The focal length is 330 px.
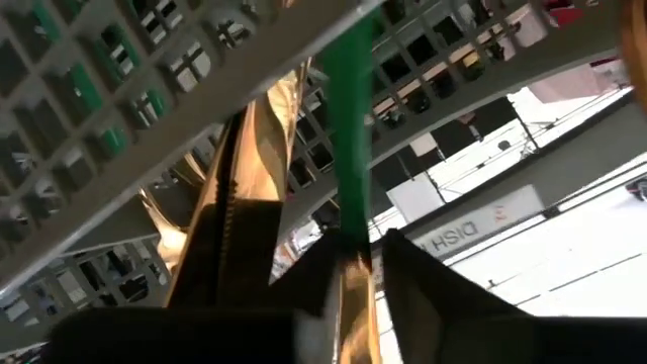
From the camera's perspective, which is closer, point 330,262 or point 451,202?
point 330,262

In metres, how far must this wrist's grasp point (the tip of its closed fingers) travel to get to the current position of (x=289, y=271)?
0.042

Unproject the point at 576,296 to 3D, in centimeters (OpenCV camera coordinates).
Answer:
(212.7, 94.8, 271.8)

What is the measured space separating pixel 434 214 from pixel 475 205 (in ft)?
0.054

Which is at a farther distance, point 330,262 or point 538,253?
point 538,253

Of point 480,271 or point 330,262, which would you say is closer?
point 330,262

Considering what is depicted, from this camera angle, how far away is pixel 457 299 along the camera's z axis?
2.43 inches

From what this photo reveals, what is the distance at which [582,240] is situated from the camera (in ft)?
9.370

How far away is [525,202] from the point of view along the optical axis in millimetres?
127

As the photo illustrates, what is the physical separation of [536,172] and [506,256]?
3.410m

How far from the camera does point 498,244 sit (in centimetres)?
309.3

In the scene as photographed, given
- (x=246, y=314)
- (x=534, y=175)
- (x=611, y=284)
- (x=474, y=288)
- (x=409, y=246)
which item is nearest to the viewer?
(x=246, y=314)

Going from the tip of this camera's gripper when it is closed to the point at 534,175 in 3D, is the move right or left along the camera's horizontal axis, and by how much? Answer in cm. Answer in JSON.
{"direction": "right", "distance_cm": 7.0}

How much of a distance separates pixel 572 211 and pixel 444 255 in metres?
3.624

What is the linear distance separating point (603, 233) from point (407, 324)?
144.87 inches

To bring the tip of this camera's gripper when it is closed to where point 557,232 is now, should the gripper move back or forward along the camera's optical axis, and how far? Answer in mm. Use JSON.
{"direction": "forward", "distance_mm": 2843}

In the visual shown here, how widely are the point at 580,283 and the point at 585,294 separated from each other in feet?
0.297

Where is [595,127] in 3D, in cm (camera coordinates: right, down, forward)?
(9.9, -2.0, 11.7)

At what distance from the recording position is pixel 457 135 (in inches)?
141.00

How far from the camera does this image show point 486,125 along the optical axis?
3524 mm

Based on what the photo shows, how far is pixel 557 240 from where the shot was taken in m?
2.929

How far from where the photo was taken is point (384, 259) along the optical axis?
93 mm

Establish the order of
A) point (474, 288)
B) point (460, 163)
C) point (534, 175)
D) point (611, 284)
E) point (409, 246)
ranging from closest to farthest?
1. point (474, 288)
2. point (409, 246)
3. point (534, 175)
4. point (611, 284)
5. point (460, 163)

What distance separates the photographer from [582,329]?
3.5 centimetres

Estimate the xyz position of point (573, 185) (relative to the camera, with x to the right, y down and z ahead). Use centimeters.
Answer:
(9.4, 0.1, 12.1)

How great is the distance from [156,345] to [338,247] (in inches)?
2.38

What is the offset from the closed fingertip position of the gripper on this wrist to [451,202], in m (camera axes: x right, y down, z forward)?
(0.043, -0.011, 0.027)
